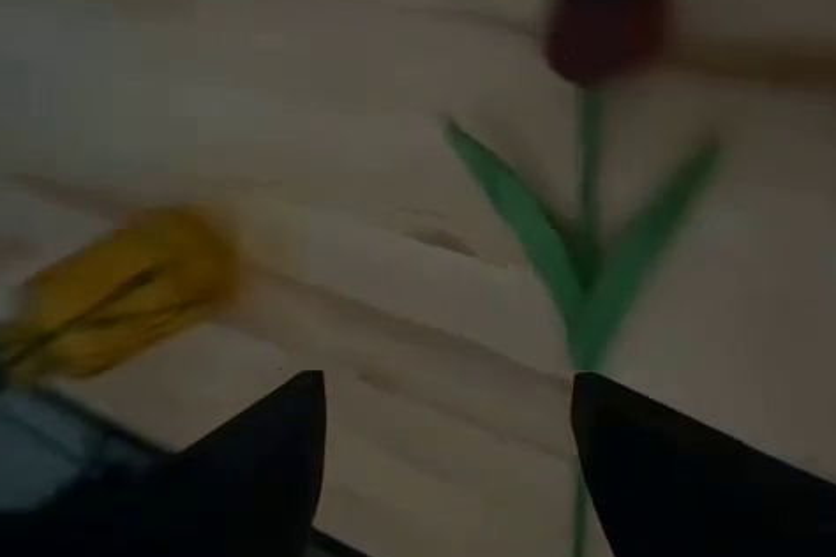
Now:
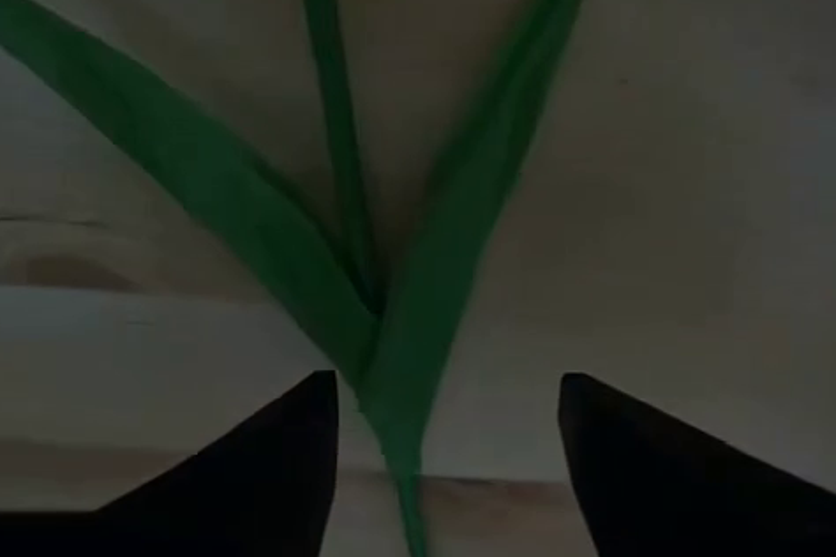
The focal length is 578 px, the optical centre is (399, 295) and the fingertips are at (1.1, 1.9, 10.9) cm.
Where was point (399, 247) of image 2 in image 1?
[607, 257]
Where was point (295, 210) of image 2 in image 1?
[560, 231]
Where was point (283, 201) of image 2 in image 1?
[554, 233]
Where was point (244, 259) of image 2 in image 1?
[532, 251]
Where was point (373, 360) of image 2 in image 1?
[581, 312]
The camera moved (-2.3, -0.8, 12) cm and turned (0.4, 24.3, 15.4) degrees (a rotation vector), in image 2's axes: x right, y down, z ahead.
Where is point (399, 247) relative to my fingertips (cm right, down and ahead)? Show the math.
Same point in image 1: (607, 257)
Lens distortion: small
With the camera's turn undone = (607, 257) rotated by (-0.4, -24.3, -15.4) degrees = (340, 244)
Shift in x = 340 - 399 = -59 px
Pixels from centre = 340 - 399 = -59 px
Depth = (focal length * move right - pixels from centre * move ahead) / shift = (578 * (-2.3) - (-59) * 12) / (-59) = (-1329.4 - (-708)) / (-59) = -621.4 / (-59) = 10.5 cm
Right of the camera = (x - centre x) * depth / focal length = (399 - 399) * 10.5 / 578 = 0.0 cm
Down from the camera = (y - centre y) * depth / focal length = (247 - 295) * 10.5 / 578 = -0.9 cm
Offset = (right, down, depth) - fingertips = (0.0, -0.9, 10.5) - (1.1, 1.9, 10.9) = (-1.1, -2.8, -0.4) cm
Between the fingers? no
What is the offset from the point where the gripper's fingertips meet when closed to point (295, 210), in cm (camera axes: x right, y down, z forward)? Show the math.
Same point in image 1: (560, 231)
Lens distortion: small, but the parallax is too slight for a reliable depth
Depth: about 9.8 cm
Right of the camera = (x - centre x) * depth / focal length = (295 - 399) * 9.8 / 578 = -1.8 cm
Down from the camera = (y - centre y) * depth / focal length = (210 - 295) * 9.8 / 578 = -1.4 cm
Offset = (right, down, depth) - fingertips = (-1.8, -1.4, 9.8) - (1.1, 1.9, 10.9) = (-2.9, -3.3, -1.1) cm
Between the fingers? no
